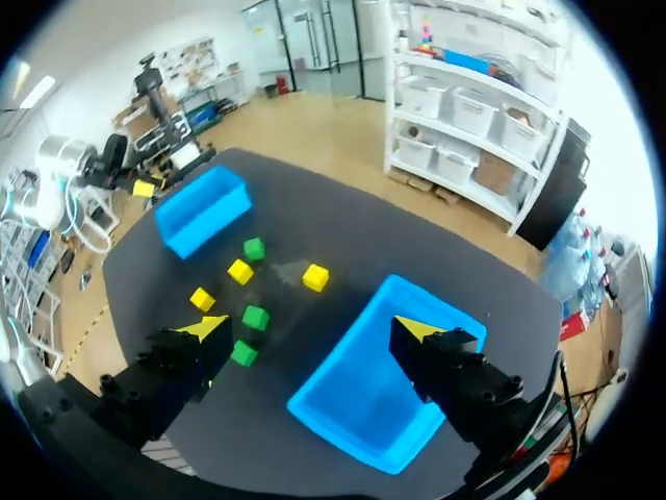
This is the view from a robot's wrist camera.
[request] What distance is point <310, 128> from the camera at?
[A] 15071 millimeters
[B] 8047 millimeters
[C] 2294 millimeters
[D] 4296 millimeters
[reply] [C]
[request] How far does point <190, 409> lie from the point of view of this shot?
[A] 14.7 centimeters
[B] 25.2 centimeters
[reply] [B]
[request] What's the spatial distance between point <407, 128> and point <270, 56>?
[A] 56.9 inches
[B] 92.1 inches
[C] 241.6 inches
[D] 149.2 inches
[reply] [D]
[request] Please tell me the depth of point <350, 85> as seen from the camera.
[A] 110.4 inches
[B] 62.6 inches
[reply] [A]
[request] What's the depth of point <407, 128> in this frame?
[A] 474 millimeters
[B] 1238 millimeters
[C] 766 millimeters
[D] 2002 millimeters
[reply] [B]
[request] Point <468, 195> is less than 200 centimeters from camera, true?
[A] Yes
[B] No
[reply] [A]
